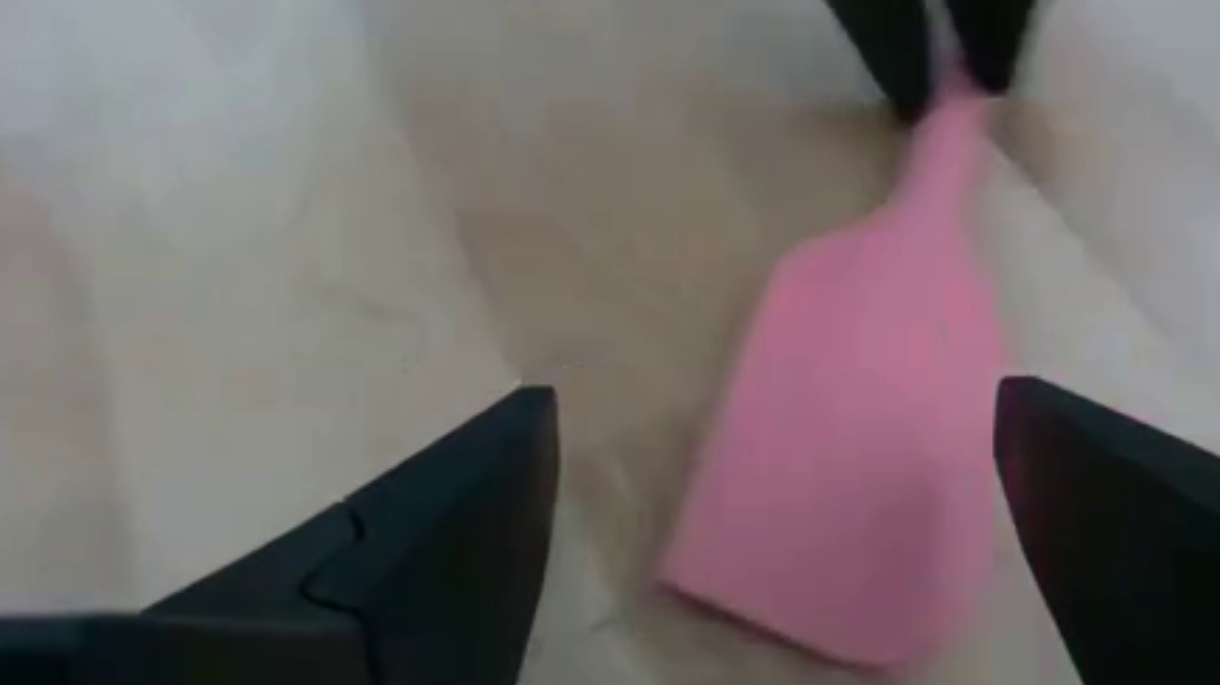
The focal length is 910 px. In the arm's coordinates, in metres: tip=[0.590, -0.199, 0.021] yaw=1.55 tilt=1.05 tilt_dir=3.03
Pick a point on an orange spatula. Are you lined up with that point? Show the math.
Orange spatula: pixel (831, 537)
Where the gripper would land, going straight down: (758, 440)
Gap right in the image: about 0.008 m
Gap up in the image: about -0.012 m
Image right, in the arm's axes = (cos(yaw), sin(yaw)) = (cos(1.55), sin(1.55)) = (0.021, 1.000)
Image up, in the arm's axes = (-sin(yaw), cos(yaw)) = (-1.000, 0.021)
Move = gap right * image right + gap up * image up = 0.008 * (0.021, 1.000) + (-0.012) * (-1.000, 0.021) = (0.012, 0.008) m
Target = tip + move = (0.590, -0.199) + (0.012, 0.008) = (0.602, -0.191) m
Length of the move = sqrt(0.012^2 + 0.008^2) = 0.014 m
Lined up (within 0.02 m)? 0.014 < 0.02, so yes
